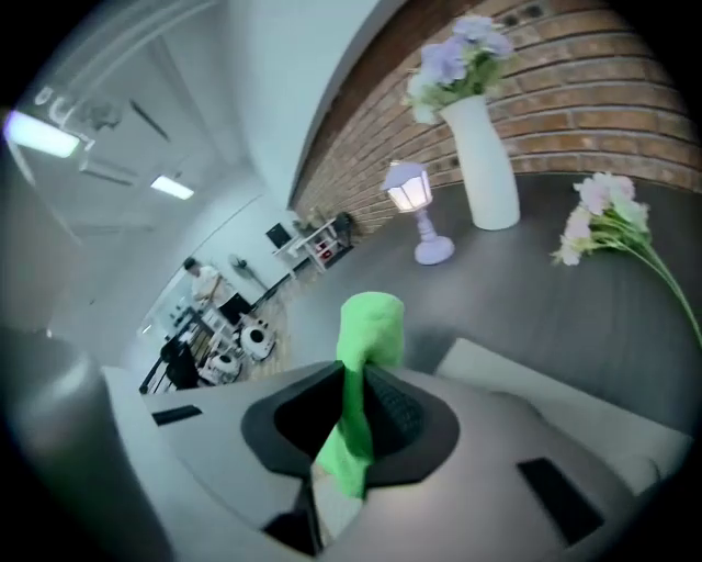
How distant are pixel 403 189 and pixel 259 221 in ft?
14.330

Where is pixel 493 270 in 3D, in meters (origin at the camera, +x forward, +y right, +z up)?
(0.202, 0.204, 0.019)

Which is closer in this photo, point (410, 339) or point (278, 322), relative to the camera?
point (410, 339)

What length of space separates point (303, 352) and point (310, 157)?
170.9cm

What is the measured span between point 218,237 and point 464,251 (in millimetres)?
4730

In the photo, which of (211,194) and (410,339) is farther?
(211,194)

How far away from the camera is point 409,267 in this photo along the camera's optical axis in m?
0.327

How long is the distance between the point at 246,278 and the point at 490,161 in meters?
4.731

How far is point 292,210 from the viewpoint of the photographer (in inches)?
149.58

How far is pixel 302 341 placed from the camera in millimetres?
338

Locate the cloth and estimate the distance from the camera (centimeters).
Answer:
(368,328), 12.0 centimeters

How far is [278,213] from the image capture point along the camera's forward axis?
372.7cm

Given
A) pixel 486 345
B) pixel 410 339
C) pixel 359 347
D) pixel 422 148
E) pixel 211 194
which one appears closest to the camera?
pixel 359 347

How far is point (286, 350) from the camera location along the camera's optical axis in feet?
5.750

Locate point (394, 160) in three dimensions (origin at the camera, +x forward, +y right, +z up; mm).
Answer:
(722, 205, 627)

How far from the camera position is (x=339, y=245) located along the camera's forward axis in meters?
2.006

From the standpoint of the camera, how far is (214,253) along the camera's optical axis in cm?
333.6

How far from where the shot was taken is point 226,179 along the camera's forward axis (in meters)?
2.971

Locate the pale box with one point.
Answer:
(528, 390)
